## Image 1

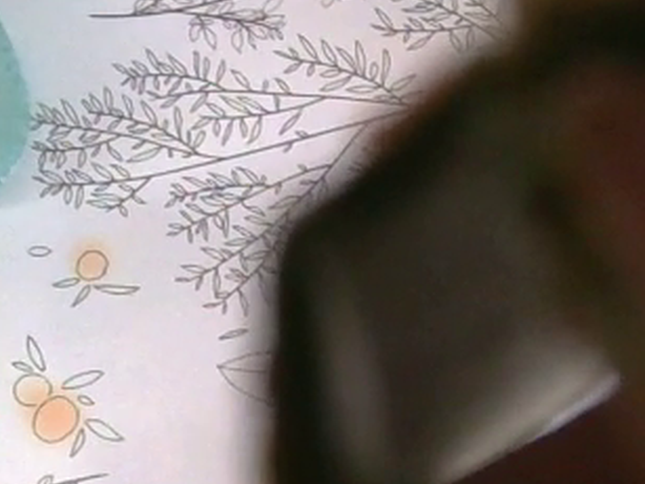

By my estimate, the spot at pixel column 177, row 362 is 0.22 m from the camera.
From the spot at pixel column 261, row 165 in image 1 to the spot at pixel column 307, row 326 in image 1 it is 0.05 m.
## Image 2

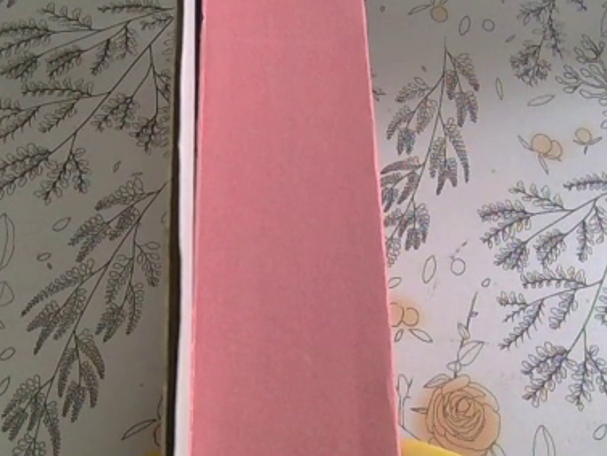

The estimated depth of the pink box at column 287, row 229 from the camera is 0.09 m.
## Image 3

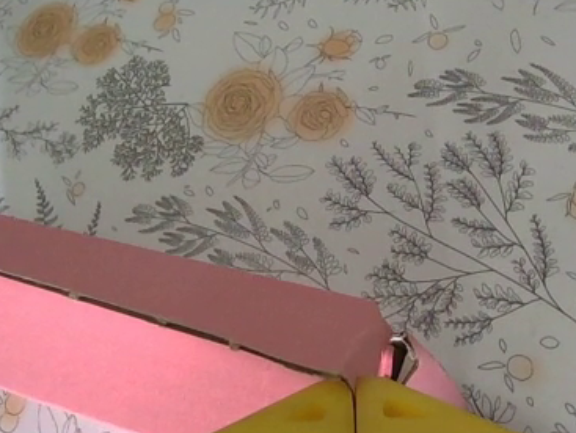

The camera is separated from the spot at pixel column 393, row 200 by 0.25 m.
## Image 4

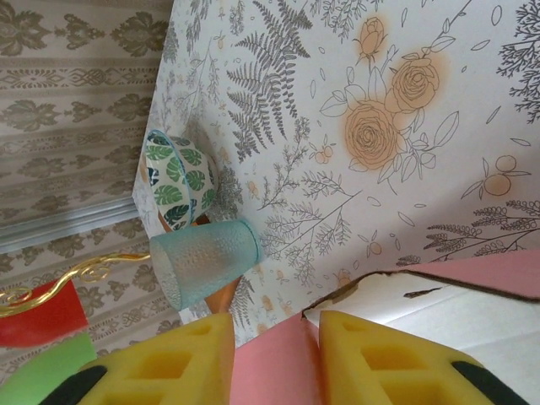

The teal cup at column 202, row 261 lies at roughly 0.31 m from the camera.
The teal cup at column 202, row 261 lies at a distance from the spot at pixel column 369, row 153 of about 0.18 m.
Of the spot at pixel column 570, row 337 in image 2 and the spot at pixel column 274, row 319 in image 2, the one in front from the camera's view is the spot at pixel column 274, row 319 in image 2.
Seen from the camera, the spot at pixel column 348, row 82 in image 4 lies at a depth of 0.21 m.
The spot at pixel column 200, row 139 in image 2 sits 0.09 m from the camera.
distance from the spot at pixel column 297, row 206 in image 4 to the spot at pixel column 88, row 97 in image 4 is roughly 0.37 m
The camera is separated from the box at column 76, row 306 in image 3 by 0.12 m.
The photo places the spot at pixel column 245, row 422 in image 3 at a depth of 0.08 m.
